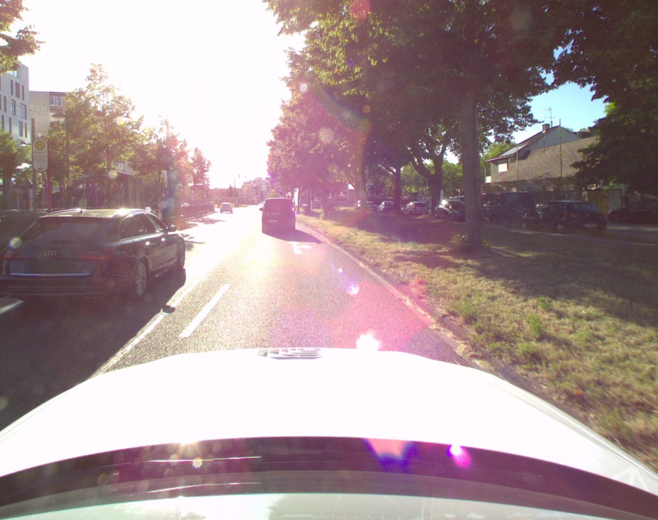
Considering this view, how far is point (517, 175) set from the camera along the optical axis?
45768mm

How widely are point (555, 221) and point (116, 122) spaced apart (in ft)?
65.6

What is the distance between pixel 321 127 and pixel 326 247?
20.2ft

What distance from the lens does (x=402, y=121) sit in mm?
19606

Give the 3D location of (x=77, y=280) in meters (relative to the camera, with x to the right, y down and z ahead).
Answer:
(-3.09, 0.26, 4.54)

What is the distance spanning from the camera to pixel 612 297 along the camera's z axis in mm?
5930

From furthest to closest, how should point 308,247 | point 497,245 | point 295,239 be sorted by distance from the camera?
point 295,239 → point 308,247 → point 497,245

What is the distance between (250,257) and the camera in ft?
37.0

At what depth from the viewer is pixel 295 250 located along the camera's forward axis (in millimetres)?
13053

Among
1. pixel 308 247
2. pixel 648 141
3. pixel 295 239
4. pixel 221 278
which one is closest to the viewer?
pixel 221 278

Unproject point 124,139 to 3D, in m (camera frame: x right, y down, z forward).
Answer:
(-9.50, -5.44, 16.54)

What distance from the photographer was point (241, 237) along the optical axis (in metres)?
17.8

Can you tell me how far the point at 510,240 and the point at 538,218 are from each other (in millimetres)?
7106

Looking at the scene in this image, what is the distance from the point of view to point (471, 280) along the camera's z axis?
716 cm

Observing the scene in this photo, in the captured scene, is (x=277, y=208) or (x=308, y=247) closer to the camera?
(x=308, y=247)

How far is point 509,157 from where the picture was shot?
1994 inches

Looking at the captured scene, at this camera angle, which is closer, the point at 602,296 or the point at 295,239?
the point at 602,296

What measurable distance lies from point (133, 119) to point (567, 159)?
3894 cm

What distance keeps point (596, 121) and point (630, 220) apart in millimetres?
6931

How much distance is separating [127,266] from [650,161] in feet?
99.8

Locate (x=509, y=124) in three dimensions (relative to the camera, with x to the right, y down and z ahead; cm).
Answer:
(1289, -977, 2890)

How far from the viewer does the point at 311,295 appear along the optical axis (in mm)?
7031

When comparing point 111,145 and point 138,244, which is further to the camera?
point 111,145
